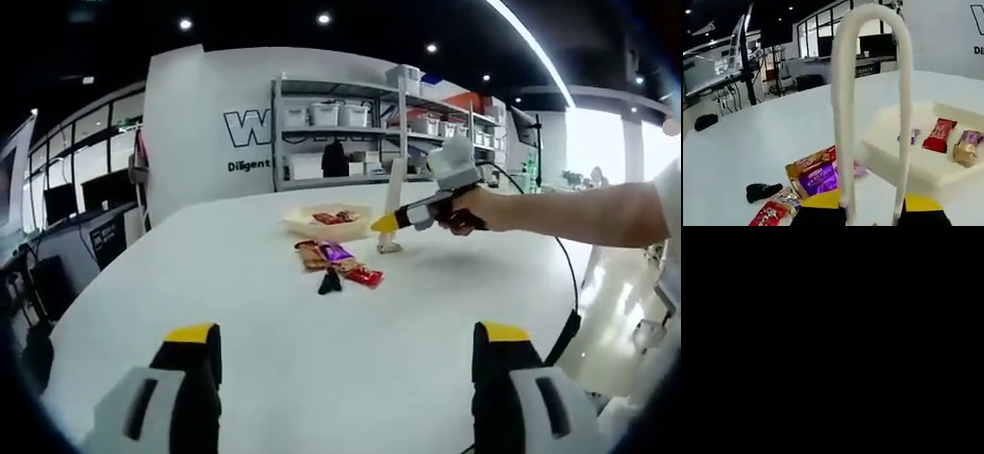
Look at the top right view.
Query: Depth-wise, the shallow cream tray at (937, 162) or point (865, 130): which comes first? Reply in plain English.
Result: For the shallow cream tray at (937, 162) versus point (865, 130), closer to the camera is the shallow cream tray at (937, 162).
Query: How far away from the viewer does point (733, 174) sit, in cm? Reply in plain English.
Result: Point (733, 174) has a depth from the camera of 22.1 cm.
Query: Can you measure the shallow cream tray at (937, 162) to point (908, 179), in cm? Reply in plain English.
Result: The estimated distance from point (908, 179) to the shallow cream tray at (937, 162) is 5.2 cm.
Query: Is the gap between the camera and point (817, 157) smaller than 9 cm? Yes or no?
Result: no
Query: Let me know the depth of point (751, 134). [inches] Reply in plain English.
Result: The camera is separated from point (751, 134) by 13.8 in.
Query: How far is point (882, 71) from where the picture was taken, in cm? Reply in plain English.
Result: The camera sees point (882, 71) at a depth of 229.8 cm.
